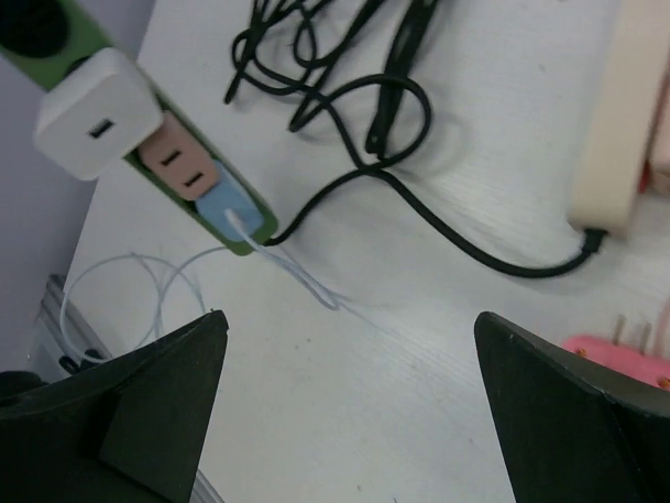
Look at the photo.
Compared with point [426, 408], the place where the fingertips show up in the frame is higher.
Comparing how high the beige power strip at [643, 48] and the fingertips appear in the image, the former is higher.
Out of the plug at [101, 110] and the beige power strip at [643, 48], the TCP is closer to the plug.
